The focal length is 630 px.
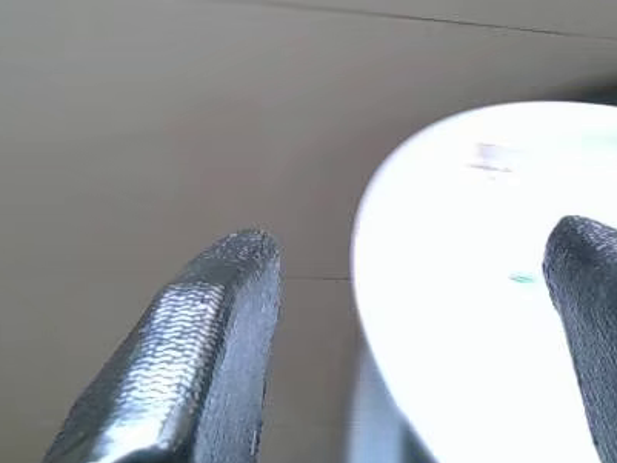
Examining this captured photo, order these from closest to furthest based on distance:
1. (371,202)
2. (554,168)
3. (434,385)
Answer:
(434,385), (371,202), (554,168)

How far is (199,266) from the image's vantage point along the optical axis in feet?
0.279

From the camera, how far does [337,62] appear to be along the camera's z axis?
37.2 cm

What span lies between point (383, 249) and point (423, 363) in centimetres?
3.5

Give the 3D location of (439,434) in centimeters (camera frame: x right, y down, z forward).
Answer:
(2.8, 4.3, 13.2)

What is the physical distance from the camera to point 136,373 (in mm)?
67

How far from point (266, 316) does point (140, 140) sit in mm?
334

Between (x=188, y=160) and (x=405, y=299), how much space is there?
28.2 centimetres

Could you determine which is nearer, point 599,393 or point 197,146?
point 599,393

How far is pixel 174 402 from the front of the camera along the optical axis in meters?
0.063

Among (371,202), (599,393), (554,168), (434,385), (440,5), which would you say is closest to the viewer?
(599,393)

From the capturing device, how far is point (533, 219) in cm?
22.6

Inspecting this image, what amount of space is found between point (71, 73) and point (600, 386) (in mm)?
360

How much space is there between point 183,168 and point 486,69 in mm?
209

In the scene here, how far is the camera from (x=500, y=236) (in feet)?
0.711

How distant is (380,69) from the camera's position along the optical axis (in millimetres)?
376

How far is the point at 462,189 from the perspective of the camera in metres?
0.212

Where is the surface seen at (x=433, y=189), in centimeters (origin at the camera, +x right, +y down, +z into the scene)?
(4.1, -1.4, 20.2)

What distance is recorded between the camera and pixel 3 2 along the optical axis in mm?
342

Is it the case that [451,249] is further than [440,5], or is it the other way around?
[440,5]

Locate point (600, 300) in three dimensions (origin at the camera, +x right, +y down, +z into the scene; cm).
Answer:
(3.9, 0.9, 8.0)

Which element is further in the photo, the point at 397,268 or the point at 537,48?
the point at 537,48

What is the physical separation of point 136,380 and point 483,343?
0.137 metres
